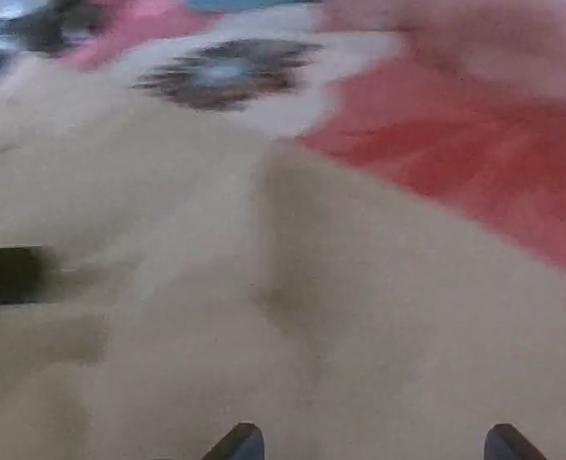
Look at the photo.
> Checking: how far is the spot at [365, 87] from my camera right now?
0.377 m
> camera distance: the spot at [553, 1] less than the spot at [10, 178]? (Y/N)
Y
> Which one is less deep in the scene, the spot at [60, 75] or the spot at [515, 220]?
the spot at [515, 220]
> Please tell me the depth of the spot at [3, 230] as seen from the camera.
0.310 m
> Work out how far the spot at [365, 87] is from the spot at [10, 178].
0.225 m
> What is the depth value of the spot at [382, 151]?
0.322 m
